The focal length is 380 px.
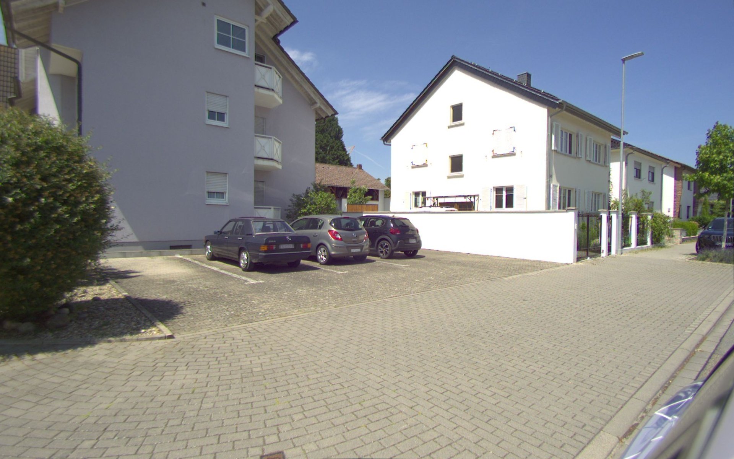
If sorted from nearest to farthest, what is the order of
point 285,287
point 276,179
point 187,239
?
point 285,287, point 187,239, point 276,179

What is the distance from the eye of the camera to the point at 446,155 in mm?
22321

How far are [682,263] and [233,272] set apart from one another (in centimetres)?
1493

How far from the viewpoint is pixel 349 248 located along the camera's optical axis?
11342mm

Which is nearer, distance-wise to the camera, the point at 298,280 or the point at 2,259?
the point at 2,259

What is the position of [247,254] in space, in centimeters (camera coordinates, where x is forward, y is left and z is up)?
(993, 301, -74)

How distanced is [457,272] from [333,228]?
12.3 feet

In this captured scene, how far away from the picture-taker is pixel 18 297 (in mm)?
4304

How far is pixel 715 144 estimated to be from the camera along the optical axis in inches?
588

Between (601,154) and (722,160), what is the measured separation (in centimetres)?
861

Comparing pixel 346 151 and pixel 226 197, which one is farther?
pixel 346 151

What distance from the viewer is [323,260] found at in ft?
37.6

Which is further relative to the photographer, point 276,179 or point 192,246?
point 276,179

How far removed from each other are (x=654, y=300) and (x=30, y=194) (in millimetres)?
9822

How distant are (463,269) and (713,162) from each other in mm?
12519

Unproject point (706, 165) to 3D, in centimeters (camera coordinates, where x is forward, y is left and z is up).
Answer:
(1540, -1397, 232)

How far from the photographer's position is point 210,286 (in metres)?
7.73

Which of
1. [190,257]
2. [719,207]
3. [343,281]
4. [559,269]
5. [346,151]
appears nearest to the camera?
[343,281]

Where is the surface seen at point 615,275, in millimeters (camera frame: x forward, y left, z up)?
(10350, -6905, -1309)

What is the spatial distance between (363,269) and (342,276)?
121 cm

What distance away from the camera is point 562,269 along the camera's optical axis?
438 inches

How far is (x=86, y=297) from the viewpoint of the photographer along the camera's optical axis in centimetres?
650

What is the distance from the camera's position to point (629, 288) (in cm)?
837
